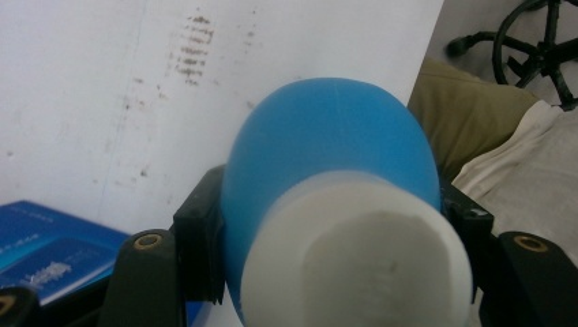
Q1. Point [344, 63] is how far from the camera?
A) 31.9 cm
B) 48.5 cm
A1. A) 31.9 cm

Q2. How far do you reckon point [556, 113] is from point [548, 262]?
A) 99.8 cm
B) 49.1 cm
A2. B) 49.1 cm

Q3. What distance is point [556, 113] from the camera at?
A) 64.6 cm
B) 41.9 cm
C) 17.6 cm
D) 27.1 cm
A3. B) 41.9 cm

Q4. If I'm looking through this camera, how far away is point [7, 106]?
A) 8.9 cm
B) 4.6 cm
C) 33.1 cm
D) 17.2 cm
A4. C) 33.1 cm

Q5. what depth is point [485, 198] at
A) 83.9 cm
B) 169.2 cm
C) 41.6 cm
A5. C) 41.6 cm

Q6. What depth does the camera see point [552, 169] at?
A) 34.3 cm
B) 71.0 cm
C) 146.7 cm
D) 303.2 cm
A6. A) 34.3 cm

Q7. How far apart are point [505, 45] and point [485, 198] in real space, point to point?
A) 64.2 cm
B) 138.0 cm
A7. A) 64.2 cm

